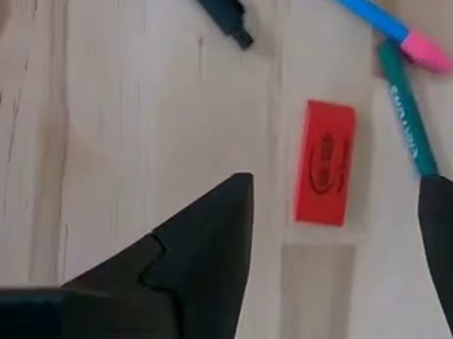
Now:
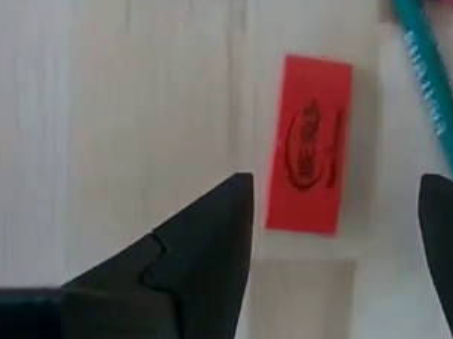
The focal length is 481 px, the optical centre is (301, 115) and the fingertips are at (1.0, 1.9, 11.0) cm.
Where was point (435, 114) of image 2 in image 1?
[412, 143]
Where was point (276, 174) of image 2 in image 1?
[302, 182]
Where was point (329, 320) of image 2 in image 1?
[337, 290]
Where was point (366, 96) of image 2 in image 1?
[364, 130]
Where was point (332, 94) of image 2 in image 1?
[340, 128]
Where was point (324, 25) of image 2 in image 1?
[334, 79]
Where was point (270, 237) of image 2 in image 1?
[296, 227]
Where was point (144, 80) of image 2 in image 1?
[210, 116]
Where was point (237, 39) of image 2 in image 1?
[275, 88]
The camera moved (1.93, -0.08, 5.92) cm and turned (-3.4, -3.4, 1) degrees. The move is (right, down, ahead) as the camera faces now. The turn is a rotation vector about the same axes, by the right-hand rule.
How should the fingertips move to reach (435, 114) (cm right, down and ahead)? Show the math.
In image 1: (412, 143)
Lens distortion: small
With the camera's turn undone = (412, 143) rotated by (3.4, 3.4, -1) degrees = (443, 112)
Shift in x = 443 - 435 = 8 px, too small to triangulate
Depth ≈ 14.2 cm
Right of the camera = (x - centre x) * depth / focal length = (435 - 301) * 14.2 / 481 = 4.0 cm
Down from the camera = (y - centre y) * depth / focal length = (114 - 115) * 14.2 / 481 = 0.0 cm
From the fingertips = (right, down, depth) - fingertips = (4.0, 0.0, 14.2) - (1.0, 1.9, 11.0) = (3.0, -1.9, 3.2) cm
Would closing now pinch that exact spot? no
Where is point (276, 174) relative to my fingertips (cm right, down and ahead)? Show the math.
In image 1: (302, 182)
Lens distortion: small
With the camera's turn undone = (302, 182) rotated by (3.4, 3.4, -1) degrees = (331, 153)
Shift in x = 331 - 276 = 55 px
Pixels from centre = 331 - 301 = 30 px
Depth = (focal length * move right - pixels from centre * move ahead) / shift = (481 * 1.93 - 30 * 5.92) / 55 = (928.33 - 177.6) / 55 = 750.73 / 55 = 13.6 cm
Right of the camera = (x - centre x) * depth / focal length = (276 - 301) * 13.6 / 481 = -0.7 cm
Down from the camera = (y - centre y) * depth / focal length = (174 - 115) * 13.6 / 481 = 1.7 cm
From the fingertips = (right, down, depth) - fingertips = (-0.7, 1.7, 13.6) - (1.0, 1.9, 11.0) = (-1.7, -0.2, 2.6) cm
Would closing now pinch that exact spot? no
